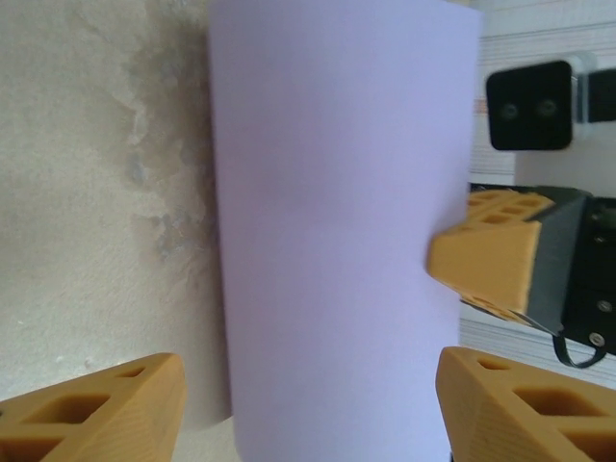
Would you say the spot at pixel [107, 51] sits under 6 cm away from the camera?
No

Let me check the distance from the spot at pixel [399, 225] to the spot at pixel [100, 279]. Give it in cm. Just the number.
10.6

Is the spot at pixel [514, 340] out past 100 cm from the camera?
No

From where this photo was taken, how far away is the spot at pixel [100, 279], in cm? Just the number.
12.7

Estimate depth: the spot at pixel [407, 258]. Give it in cm. Just the number.
13.9

